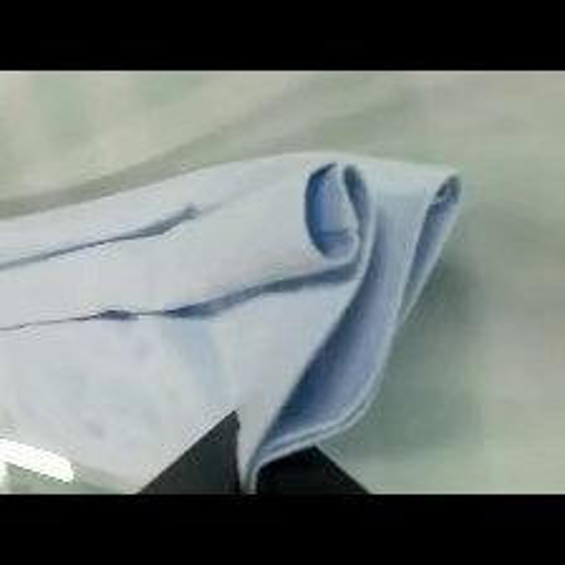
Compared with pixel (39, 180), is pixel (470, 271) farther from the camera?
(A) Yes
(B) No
(B) No
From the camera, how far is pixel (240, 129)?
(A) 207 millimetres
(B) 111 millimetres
(A) 207 millimetres
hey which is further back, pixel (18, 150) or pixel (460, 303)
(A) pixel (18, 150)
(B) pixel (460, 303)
(A) pixel (18, 150)
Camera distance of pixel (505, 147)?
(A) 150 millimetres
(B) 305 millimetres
(A) 150 millimetres
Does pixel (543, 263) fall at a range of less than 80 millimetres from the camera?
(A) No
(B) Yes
(A) No
